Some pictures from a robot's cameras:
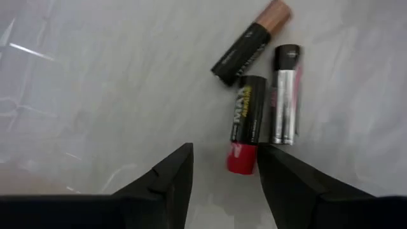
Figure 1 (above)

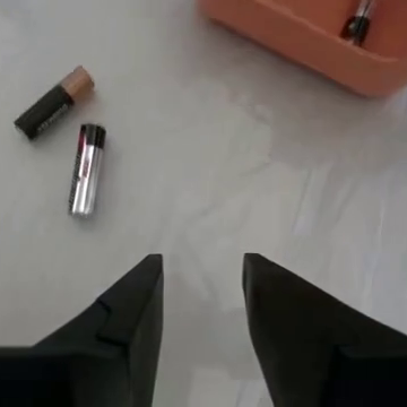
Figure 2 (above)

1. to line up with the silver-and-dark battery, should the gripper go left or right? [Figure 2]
Left
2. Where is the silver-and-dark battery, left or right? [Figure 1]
Right
